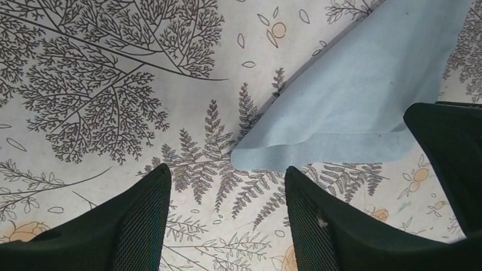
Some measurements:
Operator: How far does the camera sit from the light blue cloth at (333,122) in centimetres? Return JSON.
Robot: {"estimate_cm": 19.0}
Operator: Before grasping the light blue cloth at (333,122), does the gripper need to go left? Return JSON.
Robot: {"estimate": false}
